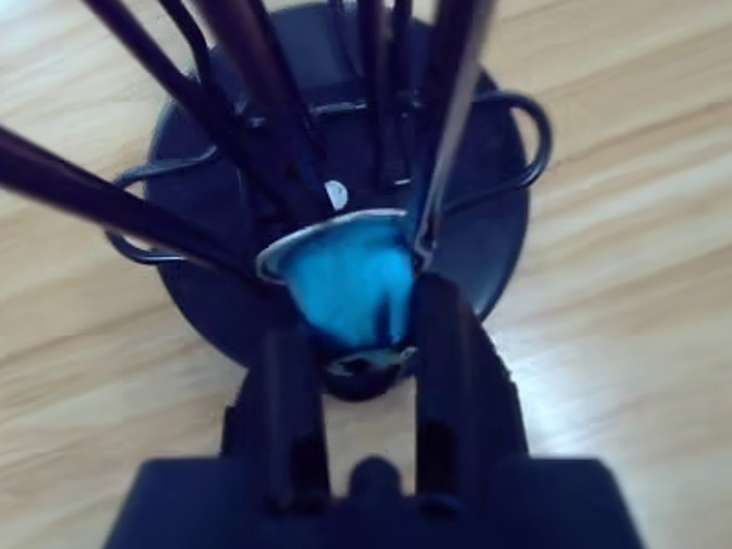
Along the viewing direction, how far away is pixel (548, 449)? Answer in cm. Around 15.4 cm
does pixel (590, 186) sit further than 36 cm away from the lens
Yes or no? No
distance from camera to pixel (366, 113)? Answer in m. Around 0.158 m
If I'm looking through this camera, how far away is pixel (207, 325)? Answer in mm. Around 159 mm
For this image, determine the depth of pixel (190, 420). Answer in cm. Around 16.3 cm
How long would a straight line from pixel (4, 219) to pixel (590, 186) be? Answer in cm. Around 17.9 cm
